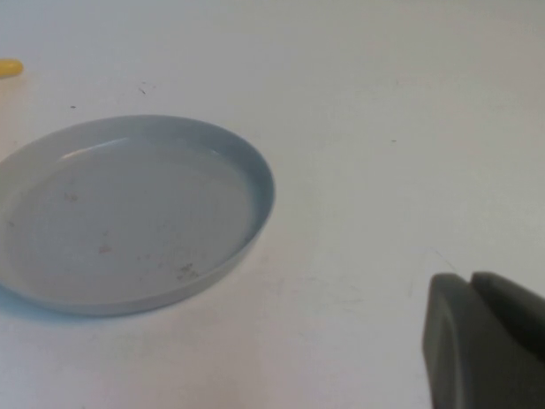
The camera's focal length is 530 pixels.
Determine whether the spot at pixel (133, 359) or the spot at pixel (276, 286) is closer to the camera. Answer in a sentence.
The spot at pixel (133, 359) is nearer the lens.

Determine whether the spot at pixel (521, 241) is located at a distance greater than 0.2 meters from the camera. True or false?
True

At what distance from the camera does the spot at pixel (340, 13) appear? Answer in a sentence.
The spot at pixel (340, 13) sits about 0.657 meters away.

